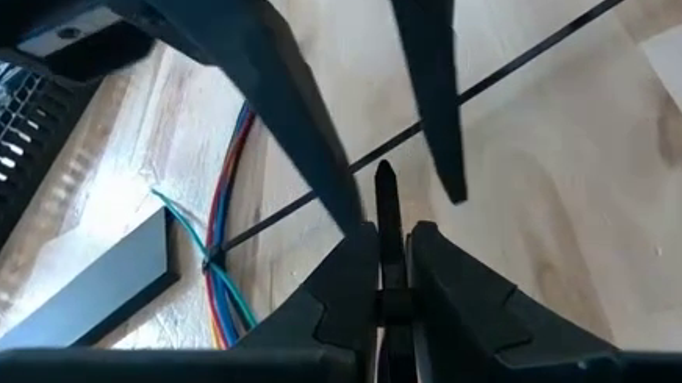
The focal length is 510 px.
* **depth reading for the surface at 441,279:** 3 inches
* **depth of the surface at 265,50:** 5 inches
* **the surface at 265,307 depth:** 9 inches
